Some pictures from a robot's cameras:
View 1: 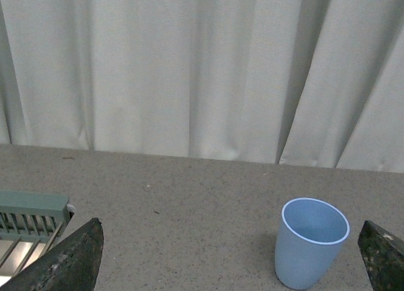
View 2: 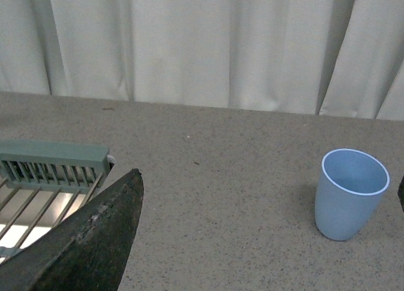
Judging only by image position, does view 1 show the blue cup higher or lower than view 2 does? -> Lower.
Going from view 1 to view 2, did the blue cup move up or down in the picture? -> Up.
